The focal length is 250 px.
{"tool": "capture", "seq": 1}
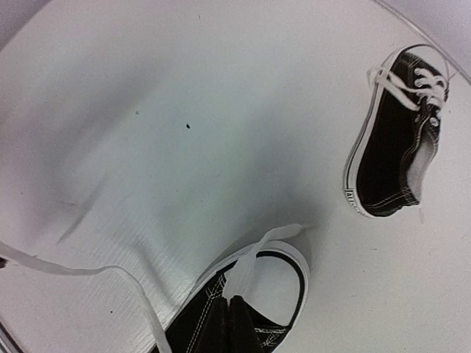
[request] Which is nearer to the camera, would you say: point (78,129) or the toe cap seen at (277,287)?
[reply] The toe cap seen at (277,287)
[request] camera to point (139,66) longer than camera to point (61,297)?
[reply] Yes
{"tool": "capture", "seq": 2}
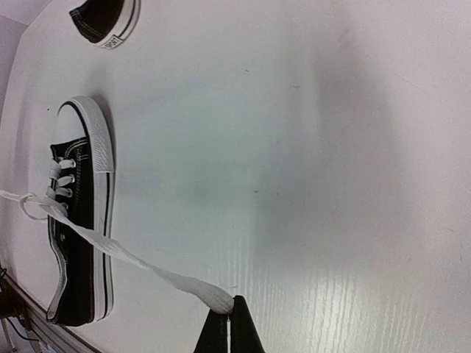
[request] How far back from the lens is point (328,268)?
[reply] 6 inches
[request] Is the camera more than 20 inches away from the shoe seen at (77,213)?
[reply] No
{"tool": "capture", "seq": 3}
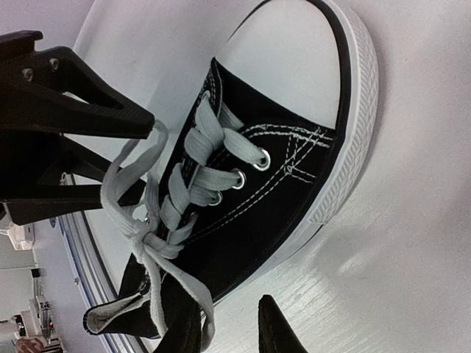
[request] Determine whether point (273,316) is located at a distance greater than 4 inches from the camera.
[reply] No
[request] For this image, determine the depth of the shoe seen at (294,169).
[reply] 4 inches
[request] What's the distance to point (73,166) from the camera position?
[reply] 6 inches
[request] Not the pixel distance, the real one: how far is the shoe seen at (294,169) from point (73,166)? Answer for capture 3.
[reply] 5 inches
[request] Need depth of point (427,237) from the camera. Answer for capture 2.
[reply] 5 inches
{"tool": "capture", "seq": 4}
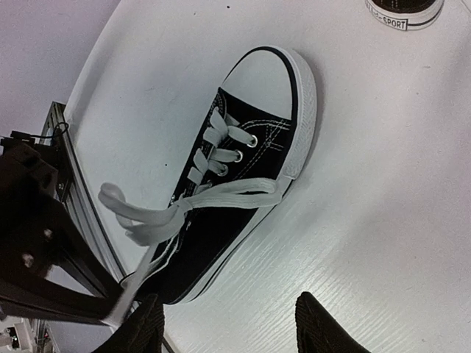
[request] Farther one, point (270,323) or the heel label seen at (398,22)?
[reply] Point (270,323)
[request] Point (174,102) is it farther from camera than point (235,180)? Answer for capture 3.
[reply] Yes
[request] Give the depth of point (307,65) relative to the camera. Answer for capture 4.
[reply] 7 inches
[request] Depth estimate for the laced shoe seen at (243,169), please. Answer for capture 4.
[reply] 7 inches
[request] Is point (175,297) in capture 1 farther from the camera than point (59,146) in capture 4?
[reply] No
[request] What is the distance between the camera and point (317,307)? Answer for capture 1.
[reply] 8 inches
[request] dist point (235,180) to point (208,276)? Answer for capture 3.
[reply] 2 inches
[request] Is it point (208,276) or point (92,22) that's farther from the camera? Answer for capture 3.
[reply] Point (92,22)
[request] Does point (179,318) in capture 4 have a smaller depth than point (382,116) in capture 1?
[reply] No
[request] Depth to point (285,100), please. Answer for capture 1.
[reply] 10 inches
